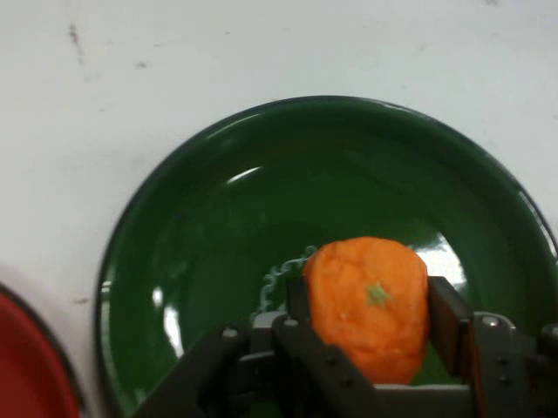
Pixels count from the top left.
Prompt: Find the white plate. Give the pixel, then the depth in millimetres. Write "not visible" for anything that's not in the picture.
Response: not visible

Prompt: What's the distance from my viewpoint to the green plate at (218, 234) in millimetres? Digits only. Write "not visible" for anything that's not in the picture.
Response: 291

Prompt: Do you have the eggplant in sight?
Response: no

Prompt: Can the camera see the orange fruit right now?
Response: yes

